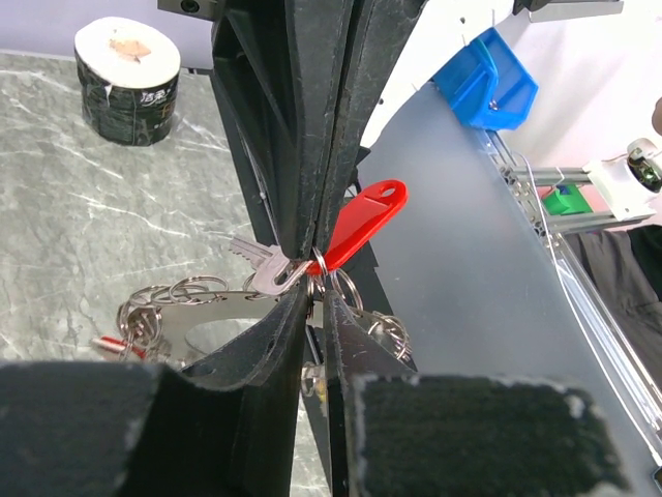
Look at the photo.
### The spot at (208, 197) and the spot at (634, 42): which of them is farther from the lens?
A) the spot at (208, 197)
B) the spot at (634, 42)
B)

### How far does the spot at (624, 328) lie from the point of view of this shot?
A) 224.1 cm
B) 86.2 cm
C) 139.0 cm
B)

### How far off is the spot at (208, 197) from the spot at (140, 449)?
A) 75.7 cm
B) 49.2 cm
B)

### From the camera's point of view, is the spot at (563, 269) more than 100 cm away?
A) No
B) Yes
A)

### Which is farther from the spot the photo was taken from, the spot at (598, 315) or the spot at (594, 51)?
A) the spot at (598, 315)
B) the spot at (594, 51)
B)

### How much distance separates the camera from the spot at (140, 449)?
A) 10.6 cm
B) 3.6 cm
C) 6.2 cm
B)

